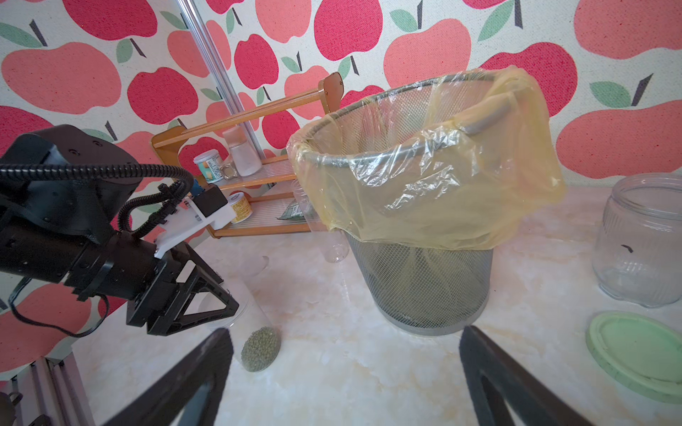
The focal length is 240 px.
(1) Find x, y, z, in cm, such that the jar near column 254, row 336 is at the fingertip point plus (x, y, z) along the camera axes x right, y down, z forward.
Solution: (-13.0, 12.8, 25.4)
